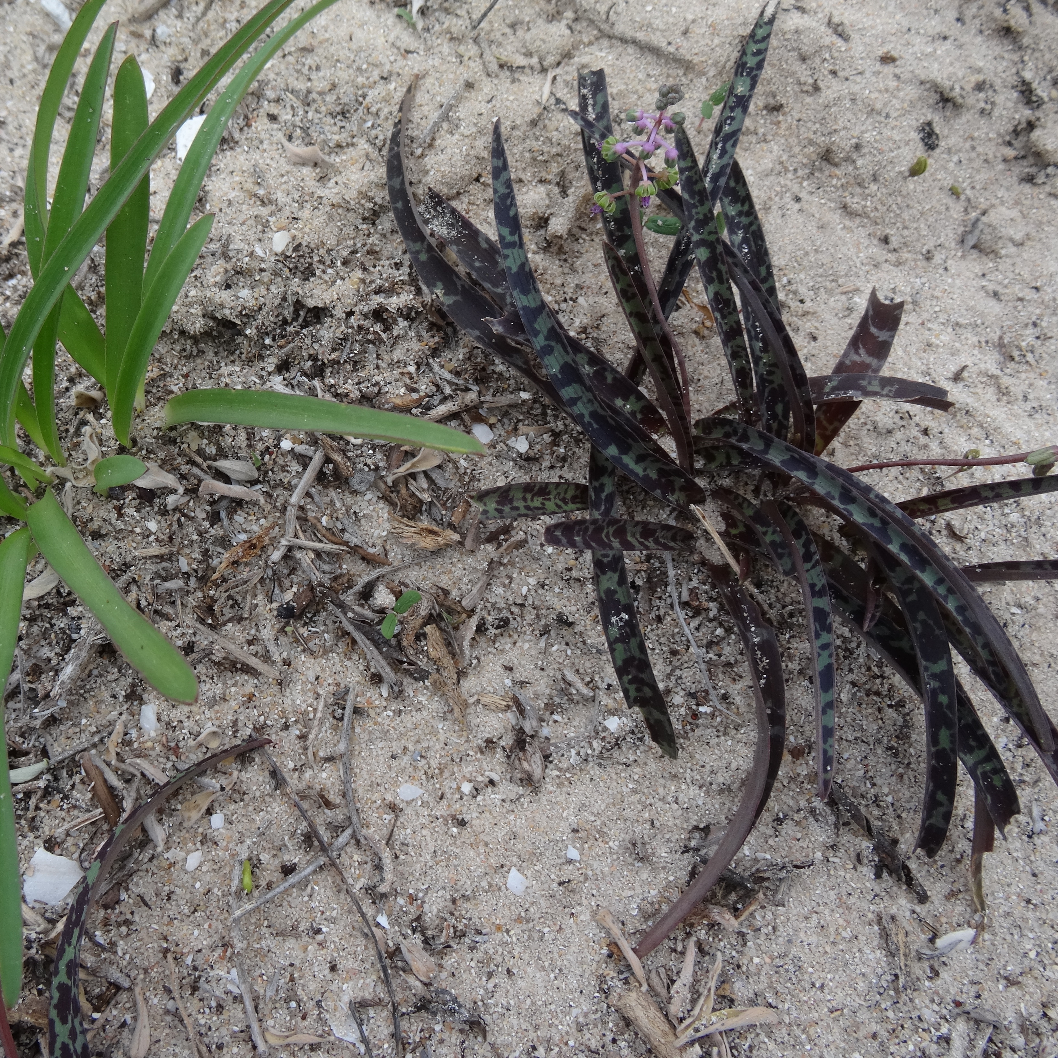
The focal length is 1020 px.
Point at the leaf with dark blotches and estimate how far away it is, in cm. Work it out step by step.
Pixel: (759, 762)
Endpoints: (645, 955), (755, 605)
Apparent size = √((755 - 645)² + (955 - 605)²) = 367 px
Real size ≈ 7.4 cm
Depth = focal length · real size / apparent size = 1020 · 7.4 / 367 = 20.6 cm
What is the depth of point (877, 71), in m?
0.263
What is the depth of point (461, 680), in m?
0.227
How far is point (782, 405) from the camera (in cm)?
20.9
